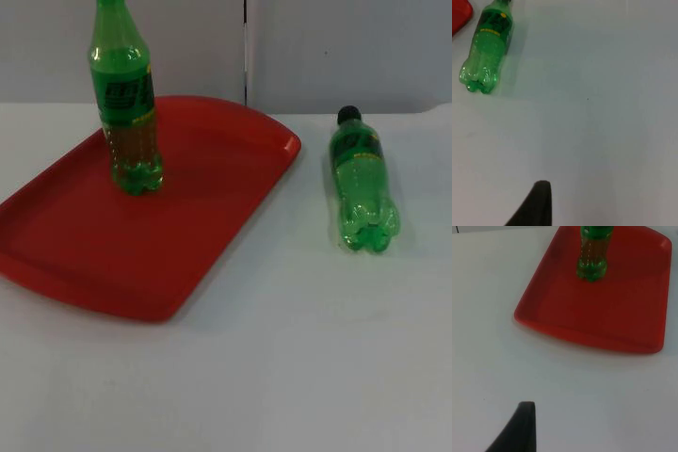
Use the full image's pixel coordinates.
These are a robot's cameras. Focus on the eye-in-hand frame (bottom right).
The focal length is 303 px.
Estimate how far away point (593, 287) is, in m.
0.597
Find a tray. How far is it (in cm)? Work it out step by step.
Location: (621, 313)
Edge pixels: (538, 265), (668, 296)
Span in the image = sqrt((668 - 538)**2 + (296 - 265)**2) = 134 px
Physical span ~ 25.7 cm
Depth = focal length * physical span / span in the image = 303 * 25.7 / 134 = 58.1 cm
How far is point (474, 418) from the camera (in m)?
0.424
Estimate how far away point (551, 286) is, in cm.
59.7
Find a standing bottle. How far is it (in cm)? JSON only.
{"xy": [594, 248], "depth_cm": 55.3}
